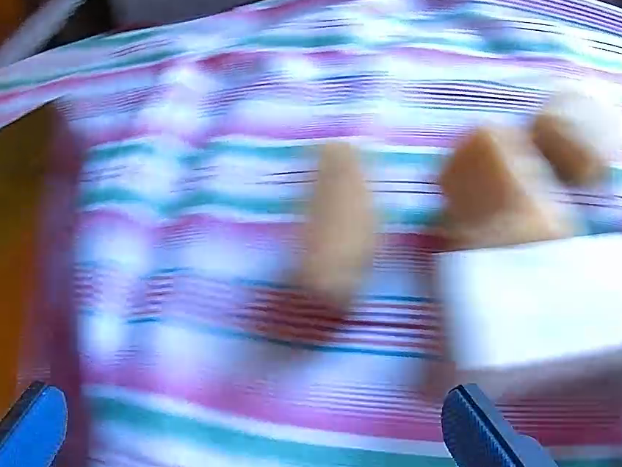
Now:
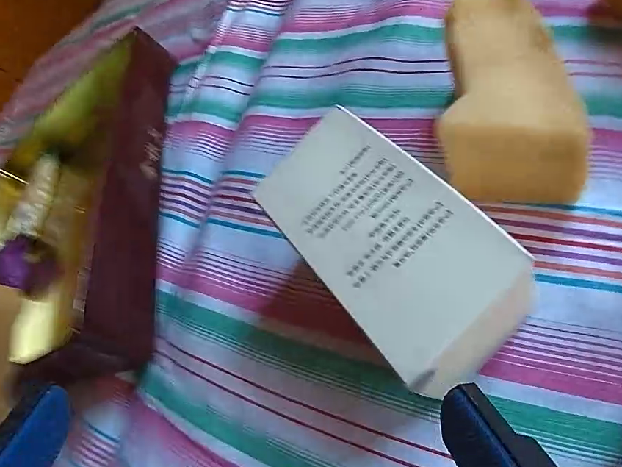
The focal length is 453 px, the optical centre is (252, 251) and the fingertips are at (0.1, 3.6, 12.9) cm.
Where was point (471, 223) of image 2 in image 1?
[478, 321]
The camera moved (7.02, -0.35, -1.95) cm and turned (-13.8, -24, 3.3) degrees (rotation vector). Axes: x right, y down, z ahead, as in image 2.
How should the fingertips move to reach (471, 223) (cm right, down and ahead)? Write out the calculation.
Match in image 1: (478, 321)
Lens distortion: large, but it mostly cancels out here
Without the rotation = (478, 321) rotated by (13.8, 24, -3.3) degrees = (801, 190)
Parallax in x = 801 - 471 = 330 px
Pixels from centre = 801 - 252 = 549 px
Depth = (focal length · move right - pixels from centre · move ahead) / parallax = (453 · 7.02 - 549 · (-1.95)) / 330 = (3180.06 - (-1070.55)) / 330 = 4250.61 / 330 = 12.9 cm
Right of the camera ≈ 6.8 cm
Down from the camera ≈ -0.9 cm
Offset = (right, down, depth) - fingertips = (6.8, -0.9, 12.9) - (0.1, 3.6, 12.9) = (6.7, -4.5, 0.0) cm
Between the fingers? no
